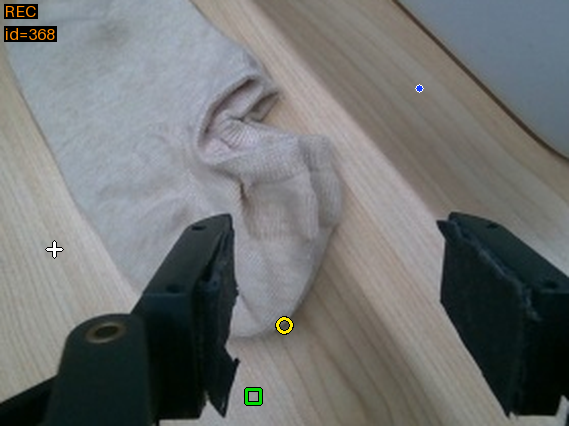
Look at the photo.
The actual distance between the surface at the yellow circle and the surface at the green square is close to 2.4 cm.
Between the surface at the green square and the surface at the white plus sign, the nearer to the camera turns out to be the surface at the green square.
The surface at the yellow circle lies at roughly 14.7 cm from the camera.
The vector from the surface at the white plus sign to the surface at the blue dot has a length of 15.1 cm.
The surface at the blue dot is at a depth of 16.6 cm.
